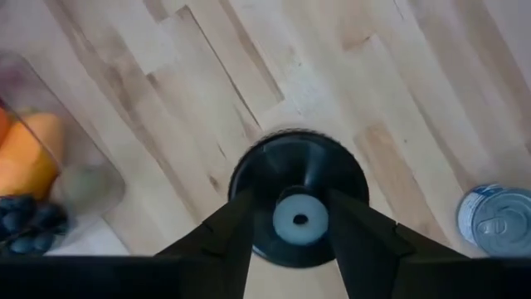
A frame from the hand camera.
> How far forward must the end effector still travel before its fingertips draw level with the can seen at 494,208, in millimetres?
164
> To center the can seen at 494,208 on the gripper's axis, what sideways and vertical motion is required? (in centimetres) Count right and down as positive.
24.5, 10.6
